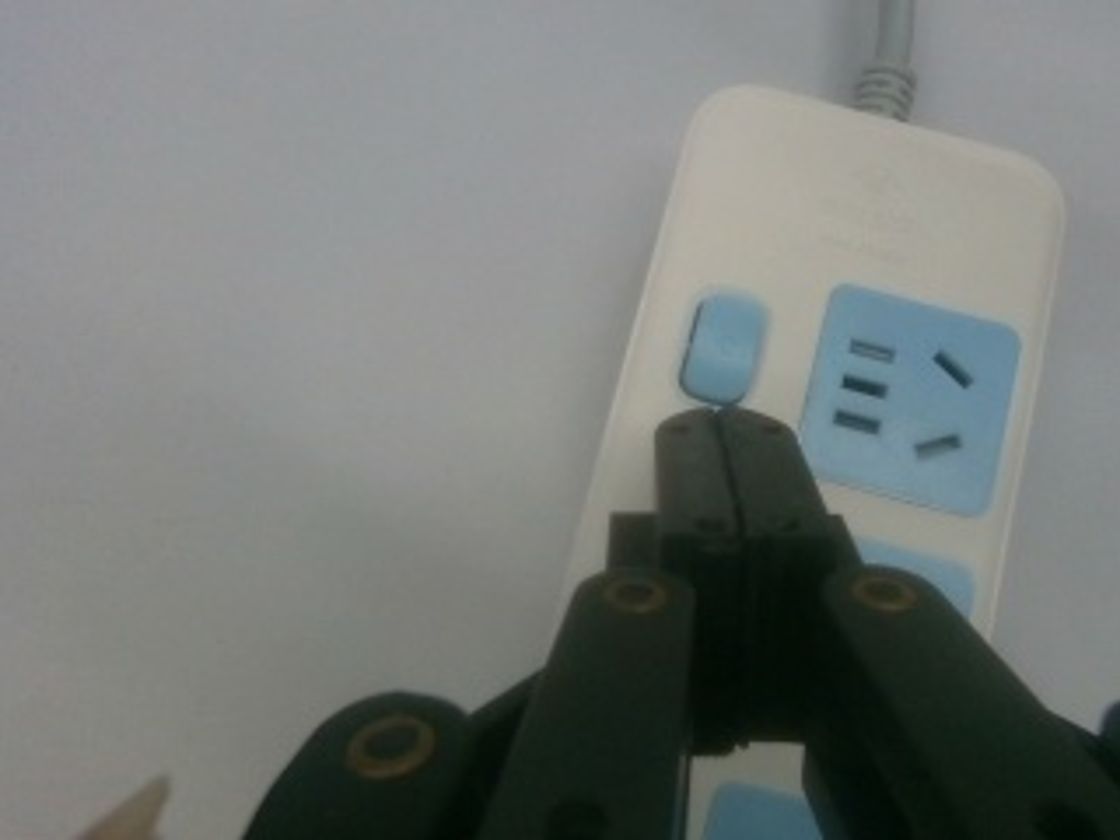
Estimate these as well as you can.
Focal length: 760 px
[request] Could you tell me how far apart the small blue switch at (722, 344) and the blue socket at (911, 397) really are?
[reply] Estimated: 1.3 in.
[request] Give me a length estimate for the small blue switch at (722, 344).
[reply] Approximately 0.7 in.
[request] The small blue switch at (722, 344): how wide?
[reply] Roughly 0.5 in.
[request] How wide do my fingers need to spread to hold the blue socket at (911, 397)?
[reply] I'd estimate 1.4 in.
[request] What depth does the camera see the blue socket at (911, 397) at?
[reply] Estimated at 5.1 in.
